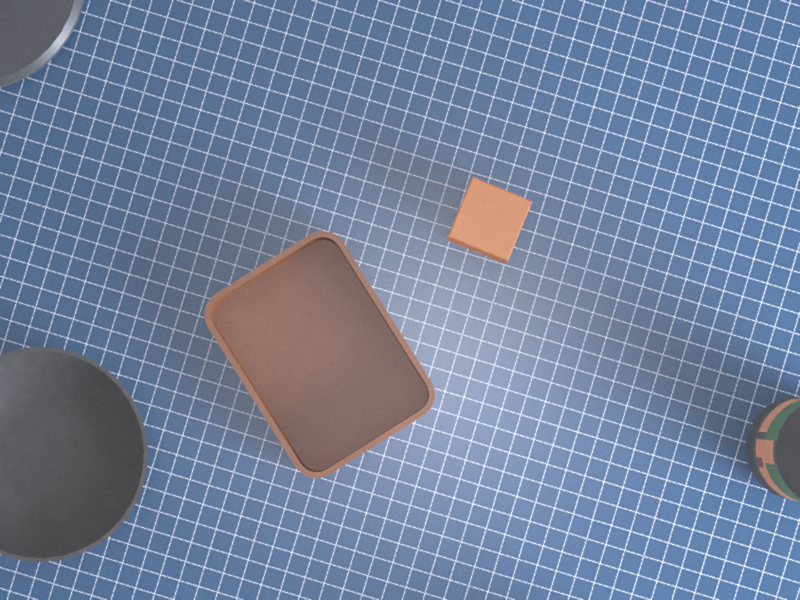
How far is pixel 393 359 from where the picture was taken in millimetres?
1996

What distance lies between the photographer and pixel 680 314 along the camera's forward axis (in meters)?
2.002

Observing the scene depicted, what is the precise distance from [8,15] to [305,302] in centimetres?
30.3

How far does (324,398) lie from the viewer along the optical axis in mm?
1995

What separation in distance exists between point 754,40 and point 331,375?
400 millimetres

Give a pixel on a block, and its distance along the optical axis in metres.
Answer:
(489,220), 1.957 metres

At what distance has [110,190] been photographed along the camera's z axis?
2.002 meters

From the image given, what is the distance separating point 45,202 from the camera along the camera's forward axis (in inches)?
78.78

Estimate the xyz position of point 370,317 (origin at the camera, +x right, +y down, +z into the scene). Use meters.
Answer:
(-0.022, 0.013, 1.997)

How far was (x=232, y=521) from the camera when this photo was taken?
78.49 inches

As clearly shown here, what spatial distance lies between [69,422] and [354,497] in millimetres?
216

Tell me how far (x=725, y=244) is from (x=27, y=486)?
1.785 feet

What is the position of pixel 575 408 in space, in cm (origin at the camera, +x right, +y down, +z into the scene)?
(12.9, 8.0, 199.9)

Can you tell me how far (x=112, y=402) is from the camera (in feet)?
6.493

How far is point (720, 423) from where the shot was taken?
6.561ft
